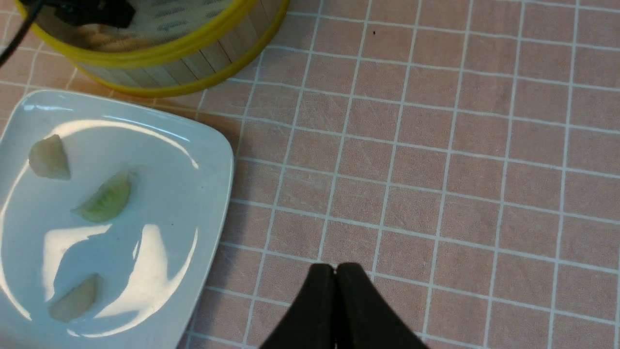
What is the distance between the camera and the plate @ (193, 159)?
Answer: About 41.0 cm
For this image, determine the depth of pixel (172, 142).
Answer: About 41.7 cm
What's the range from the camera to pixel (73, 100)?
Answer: About 42.3 cm
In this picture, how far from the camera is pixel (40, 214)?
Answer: About 41.7 cm
